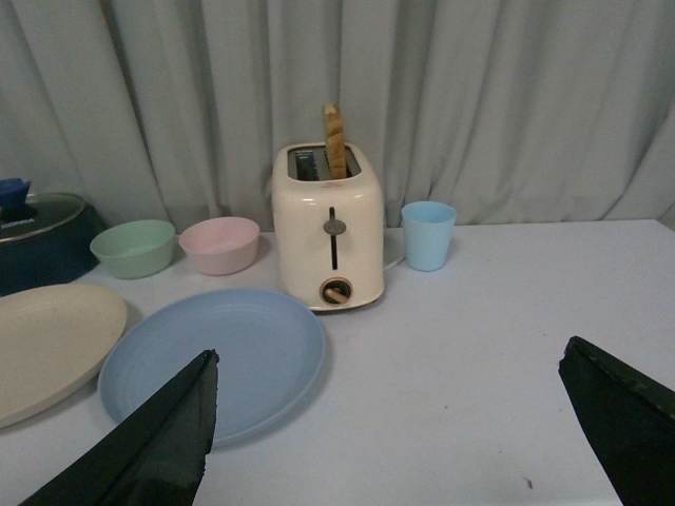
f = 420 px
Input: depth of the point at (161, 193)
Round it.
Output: 68 centimetres.
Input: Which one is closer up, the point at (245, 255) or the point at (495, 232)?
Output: The point at (245, 255).
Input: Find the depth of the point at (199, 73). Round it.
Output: 58 centimetres.
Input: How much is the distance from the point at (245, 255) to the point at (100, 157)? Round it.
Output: 27 centimetres.
